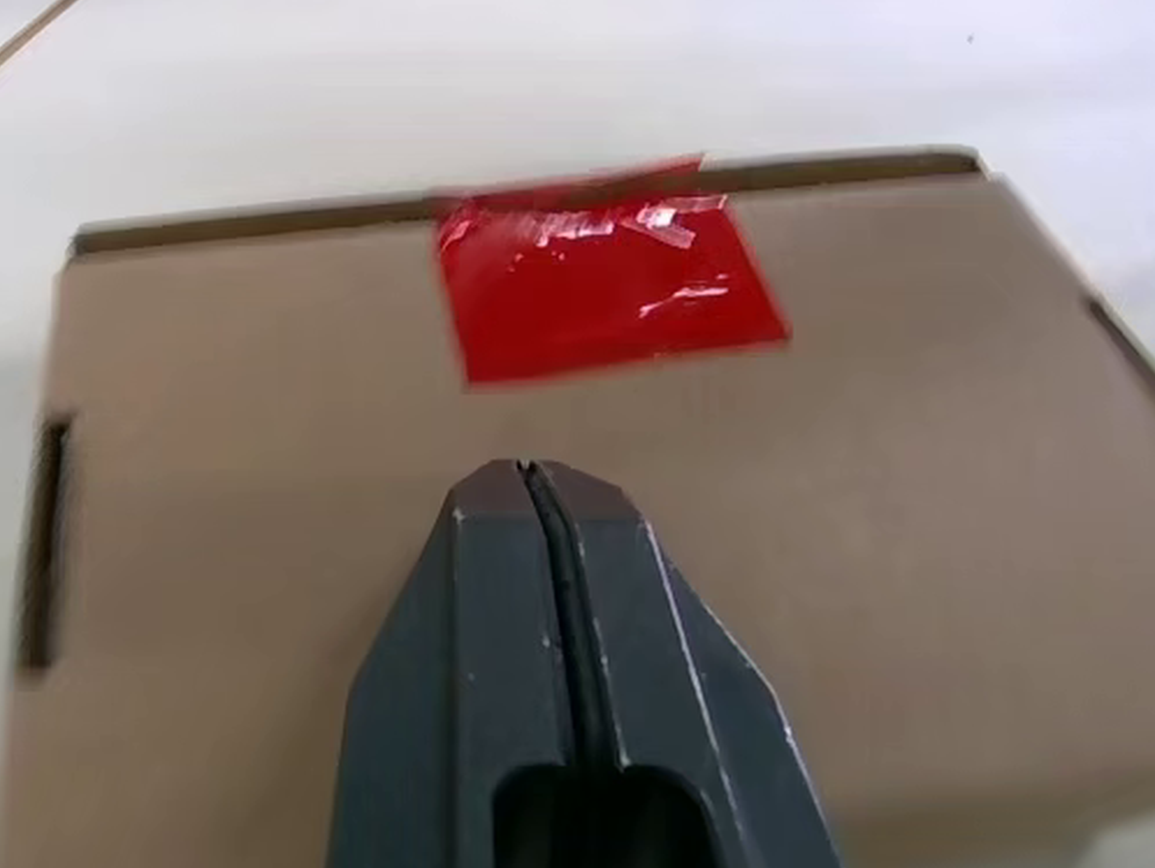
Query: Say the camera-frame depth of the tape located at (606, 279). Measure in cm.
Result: 12.0
